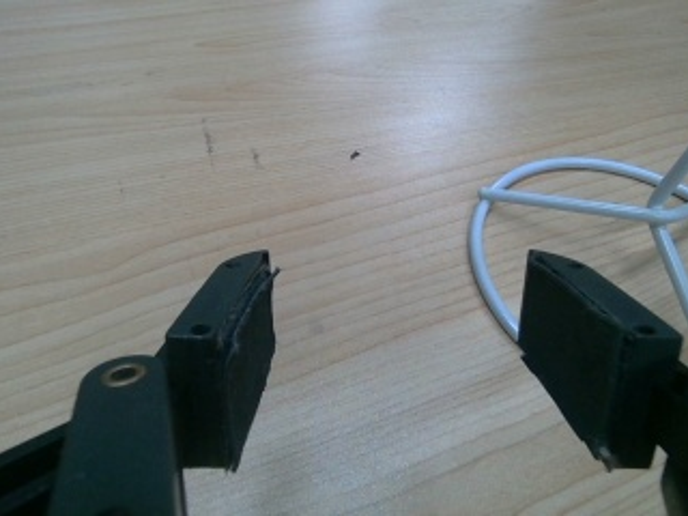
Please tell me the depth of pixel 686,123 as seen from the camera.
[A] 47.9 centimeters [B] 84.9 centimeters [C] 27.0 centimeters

[C]

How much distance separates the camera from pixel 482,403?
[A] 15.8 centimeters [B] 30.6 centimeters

[A]

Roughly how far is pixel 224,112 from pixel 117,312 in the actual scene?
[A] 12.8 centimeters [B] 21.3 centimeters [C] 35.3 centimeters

[A]

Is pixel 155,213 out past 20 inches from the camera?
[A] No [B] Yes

[A]

